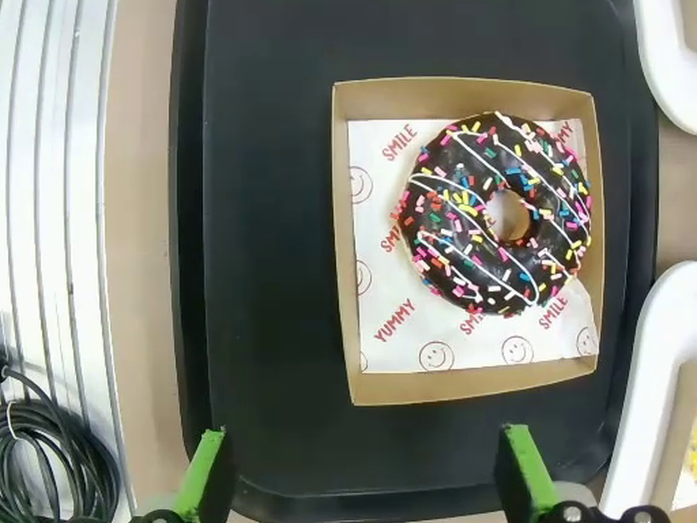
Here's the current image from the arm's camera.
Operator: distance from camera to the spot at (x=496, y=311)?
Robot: Approx. 24 centimetres
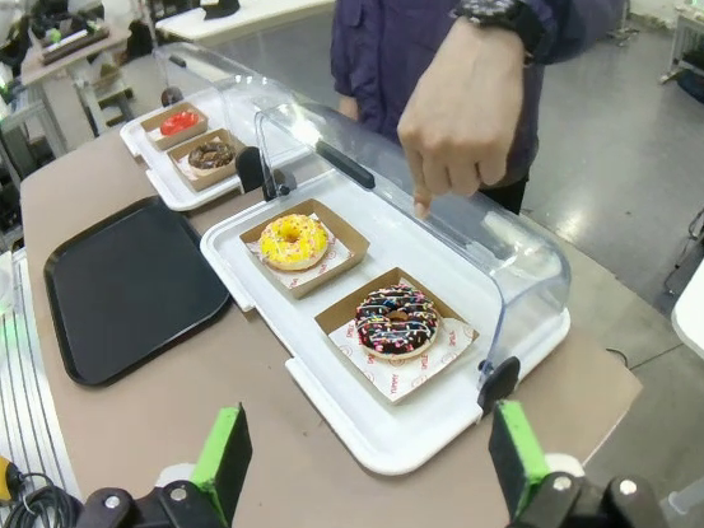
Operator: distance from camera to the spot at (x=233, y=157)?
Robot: Approx. 81 centimetres
